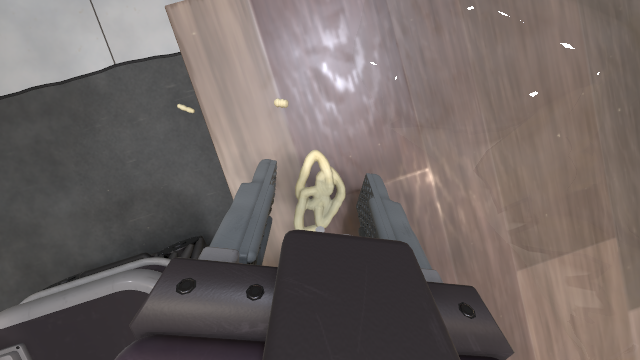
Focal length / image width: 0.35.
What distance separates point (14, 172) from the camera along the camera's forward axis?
67.4 centimetres

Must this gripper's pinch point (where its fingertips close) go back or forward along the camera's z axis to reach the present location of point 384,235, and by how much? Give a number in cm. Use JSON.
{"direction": "back", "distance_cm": 5.2}

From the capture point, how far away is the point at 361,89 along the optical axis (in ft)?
0.59

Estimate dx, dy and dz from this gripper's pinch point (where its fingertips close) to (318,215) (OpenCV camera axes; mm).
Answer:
(0, 23, 15)

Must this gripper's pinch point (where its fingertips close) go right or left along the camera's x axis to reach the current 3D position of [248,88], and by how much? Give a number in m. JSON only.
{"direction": "left", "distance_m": 0.052}

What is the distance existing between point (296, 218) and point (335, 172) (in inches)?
1.75

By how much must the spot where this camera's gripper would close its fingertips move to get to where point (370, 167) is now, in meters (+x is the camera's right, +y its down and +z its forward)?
(0.041, -0.013, 0.029)

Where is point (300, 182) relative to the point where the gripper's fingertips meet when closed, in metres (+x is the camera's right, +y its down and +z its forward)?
(-0.014, -0.001, 0.016)

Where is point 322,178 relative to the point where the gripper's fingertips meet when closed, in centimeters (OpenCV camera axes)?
(0.3, -0.4, 1.5)

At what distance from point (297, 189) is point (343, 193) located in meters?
0.03

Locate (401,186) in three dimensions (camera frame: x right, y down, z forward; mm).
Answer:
(65, 5, 190)

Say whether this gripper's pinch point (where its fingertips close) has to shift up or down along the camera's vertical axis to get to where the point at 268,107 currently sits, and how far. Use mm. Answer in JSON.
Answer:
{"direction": "up", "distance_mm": 57}

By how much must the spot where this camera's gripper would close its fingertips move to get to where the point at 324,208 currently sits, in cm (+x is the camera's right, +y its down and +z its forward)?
(0.4, 1.8, 1.8)

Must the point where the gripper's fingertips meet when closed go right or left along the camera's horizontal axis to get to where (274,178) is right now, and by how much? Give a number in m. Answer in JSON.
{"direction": "left", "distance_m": 0.027}

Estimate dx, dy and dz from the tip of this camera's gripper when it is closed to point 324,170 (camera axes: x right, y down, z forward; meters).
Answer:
(0.004, -0.010, 0.013)

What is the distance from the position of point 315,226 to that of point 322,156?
0.174 ft

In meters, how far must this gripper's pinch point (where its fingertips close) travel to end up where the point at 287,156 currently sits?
0.04

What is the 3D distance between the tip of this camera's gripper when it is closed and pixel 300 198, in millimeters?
22

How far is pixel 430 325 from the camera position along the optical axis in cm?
4.1

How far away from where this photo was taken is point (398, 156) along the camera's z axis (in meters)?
0.19
